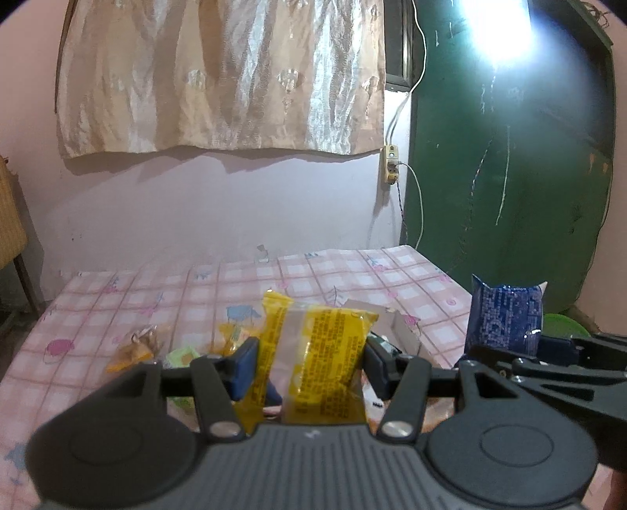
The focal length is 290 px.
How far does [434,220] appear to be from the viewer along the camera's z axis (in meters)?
1.016

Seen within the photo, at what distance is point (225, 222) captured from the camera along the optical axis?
1047 millimetres

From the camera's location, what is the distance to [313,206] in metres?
1.122

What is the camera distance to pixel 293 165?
102.3cm

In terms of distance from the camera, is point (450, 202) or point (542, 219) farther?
point (450, 202)

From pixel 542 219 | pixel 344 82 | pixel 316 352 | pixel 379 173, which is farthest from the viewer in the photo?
pixel 379 173

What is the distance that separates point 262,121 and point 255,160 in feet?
0.481

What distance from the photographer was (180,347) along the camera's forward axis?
0.388 metres

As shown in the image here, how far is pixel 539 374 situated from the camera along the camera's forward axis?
9.9cm

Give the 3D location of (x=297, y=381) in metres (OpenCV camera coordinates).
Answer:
(-0.008, 0.049, 0.127)

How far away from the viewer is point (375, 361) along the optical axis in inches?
4.69

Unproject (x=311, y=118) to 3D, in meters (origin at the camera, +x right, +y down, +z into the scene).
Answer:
(-0.010, -0.555, 0.942)

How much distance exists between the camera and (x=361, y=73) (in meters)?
0.896

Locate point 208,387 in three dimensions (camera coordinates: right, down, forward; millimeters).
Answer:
(-31, 34, 78)

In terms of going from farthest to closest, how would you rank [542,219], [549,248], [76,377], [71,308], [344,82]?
[344,82] > [549,248] > [542,219] > [71,308] > [76,377]

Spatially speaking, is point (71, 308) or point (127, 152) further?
point (127, 152)

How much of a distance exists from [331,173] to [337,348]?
1034mm

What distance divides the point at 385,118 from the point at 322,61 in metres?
0.342

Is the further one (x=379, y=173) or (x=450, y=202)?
(x=379, y=173)

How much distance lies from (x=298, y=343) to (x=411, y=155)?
1.173 meters

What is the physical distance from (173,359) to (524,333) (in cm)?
37.5

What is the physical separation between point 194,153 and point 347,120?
1.875ft

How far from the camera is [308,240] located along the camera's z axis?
3.878ft
